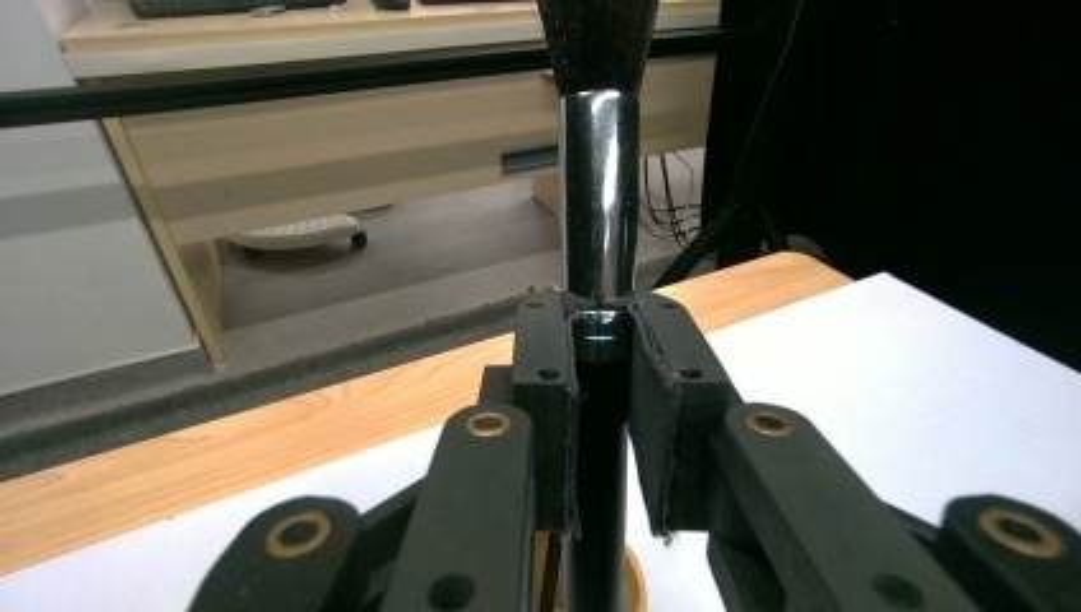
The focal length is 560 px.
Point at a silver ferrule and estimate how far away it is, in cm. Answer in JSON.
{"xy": [597, 113], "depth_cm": 8.3}
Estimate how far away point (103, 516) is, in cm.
33.1
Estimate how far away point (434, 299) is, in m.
1.612
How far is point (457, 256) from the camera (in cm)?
181.8
